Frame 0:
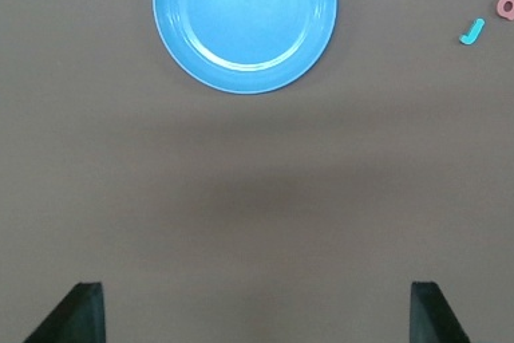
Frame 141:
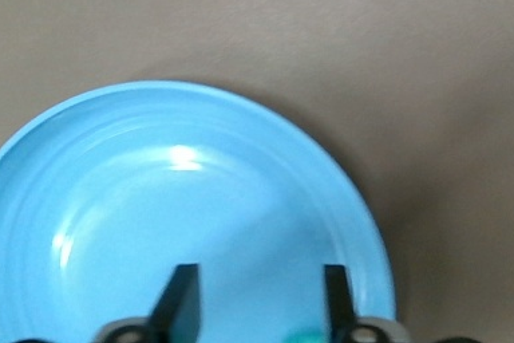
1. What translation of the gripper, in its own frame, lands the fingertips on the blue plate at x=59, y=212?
Left: 9.9 centimetres; up: 0.1 centimetres; forward: 7.8 centimetres.
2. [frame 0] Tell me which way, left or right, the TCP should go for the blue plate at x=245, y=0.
Left.
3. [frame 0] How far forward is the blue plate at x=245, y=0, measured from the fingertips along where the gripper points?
Approximately 42.4 centimetres.
